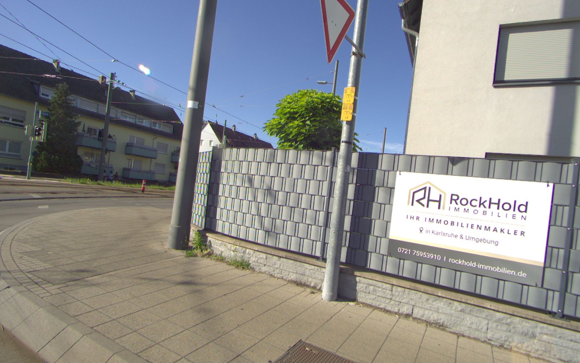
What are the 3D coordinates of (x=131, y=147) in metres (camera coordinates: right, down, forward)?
(-19.22, -3.94, 38.23)

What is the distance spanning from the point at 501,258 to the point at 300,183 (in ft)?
8.26

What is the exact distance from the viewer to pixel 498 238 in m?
3.26

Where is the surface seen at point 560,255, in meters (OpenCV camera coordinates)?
(2.62, 0.69, 2.96)

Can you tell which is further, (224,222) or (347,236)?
(224,222)

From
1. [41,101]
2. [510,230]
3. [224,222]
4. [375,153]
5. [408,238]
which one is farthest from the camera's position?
[41,101]

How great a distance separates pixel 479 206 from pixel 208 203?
4.25m

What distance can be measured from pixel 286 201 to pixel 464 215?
2.28 m

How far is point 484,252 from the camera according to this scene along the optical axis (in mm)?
3289

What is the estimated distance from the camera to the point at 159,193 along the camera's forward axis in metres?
23.4

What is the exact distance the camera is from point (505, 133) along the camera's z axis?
23.6ft

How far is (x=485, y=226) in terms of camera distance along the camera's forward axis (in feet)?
10.8

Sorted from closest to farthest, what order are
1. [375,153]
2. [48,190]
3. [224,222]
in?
[375,153], [224,222], [48,190]

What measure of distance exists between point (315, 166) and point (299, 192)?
43cm

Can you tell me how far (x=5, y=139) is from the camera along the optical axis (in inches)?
1116

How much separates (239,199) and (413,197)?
2662mm

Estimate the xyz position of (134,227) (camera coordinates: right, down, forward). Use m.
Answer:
(-3.52, 1.00, 7.05)

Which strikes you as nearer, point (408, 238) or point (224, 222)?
point (408, 238)

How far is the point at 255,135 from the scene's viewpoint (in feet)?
233

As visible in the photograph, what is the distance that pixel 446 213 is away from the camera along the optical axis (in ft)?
11.5

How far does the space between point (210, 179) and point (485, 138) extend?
6.36 metres

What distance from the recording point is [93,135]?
35652mm

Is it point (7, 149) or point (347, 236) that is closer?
point (347, 236)
